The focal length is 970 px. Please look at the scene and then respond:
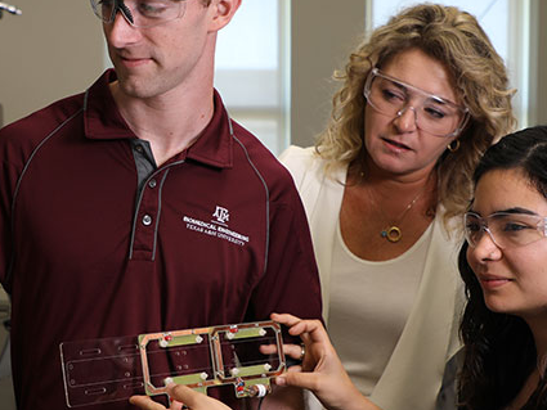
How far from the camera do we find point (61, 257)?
1.31 m

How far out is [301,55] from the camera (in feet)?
10.7

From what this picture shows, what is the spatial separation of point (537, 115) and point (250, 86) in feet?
3.55

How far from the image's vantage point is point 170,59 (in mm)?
1286

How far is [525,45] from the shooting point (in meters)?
3.28

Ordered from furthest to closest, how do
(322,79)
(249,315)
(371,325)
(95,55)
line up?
(95,55) → (322,79) → (371,325) → (249,315)

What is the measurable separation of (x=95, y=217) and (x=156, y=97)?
7.5 inches

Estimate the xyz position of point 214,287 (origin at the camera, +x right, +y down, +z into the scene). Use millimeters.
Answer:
(-83, 115, 1351)

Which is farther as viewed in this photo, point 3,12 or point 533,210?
point 3,12

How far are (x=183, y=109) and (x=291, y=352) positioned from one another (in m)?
0.38

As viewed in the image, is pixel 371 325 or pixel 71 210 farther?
pixel 371 325

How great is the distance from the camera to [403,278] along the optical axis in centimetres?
190

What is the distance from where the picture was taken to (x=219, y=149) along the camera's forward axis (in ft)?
4.61

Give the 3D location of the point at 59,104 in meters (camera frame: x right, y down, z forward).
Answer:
(-0.32, -0.15, 1.43)

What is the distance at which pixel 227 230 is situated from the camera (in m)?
1.37

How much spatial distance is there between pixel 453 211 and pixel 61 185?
0.85 metres

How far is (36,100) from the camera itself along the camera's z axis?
4048 mm

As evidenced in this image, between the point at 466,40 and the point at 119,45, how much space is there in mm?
815

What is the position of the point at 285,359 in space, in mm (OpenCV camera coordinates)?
(16, 225, 1413)

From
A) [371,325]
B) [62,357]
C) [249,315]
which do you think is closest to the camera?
[62,357]

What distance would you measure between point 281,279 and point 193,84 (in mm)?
318

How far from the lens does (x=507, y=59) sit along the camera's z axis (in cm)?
321

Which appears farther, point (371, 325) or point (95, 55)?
point (95, 55)
